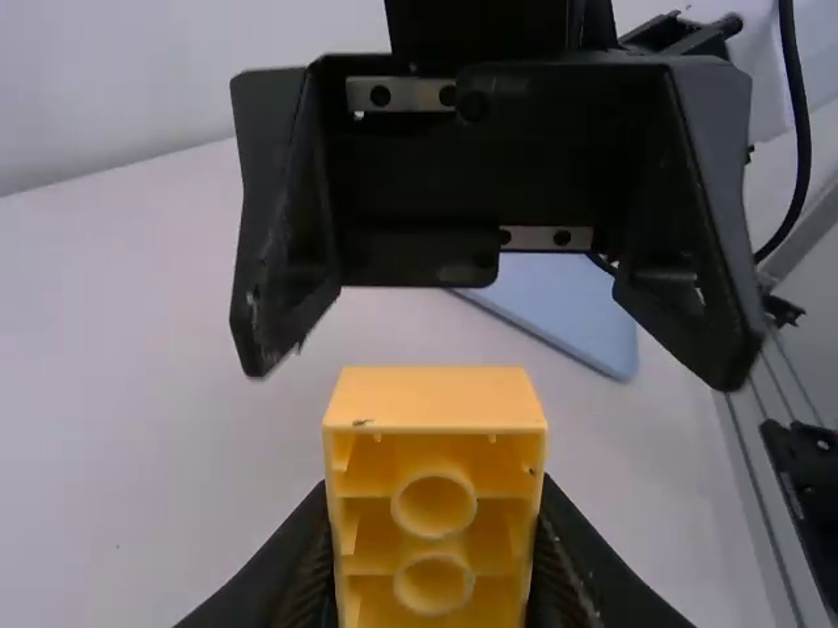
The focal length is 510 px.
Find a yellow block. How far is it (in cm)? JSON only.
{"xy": [436, 399], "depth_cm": 8.2}
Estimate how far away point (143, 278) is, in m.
0.39
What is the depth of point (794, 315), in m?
0.77
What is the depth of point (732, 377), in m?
0.09
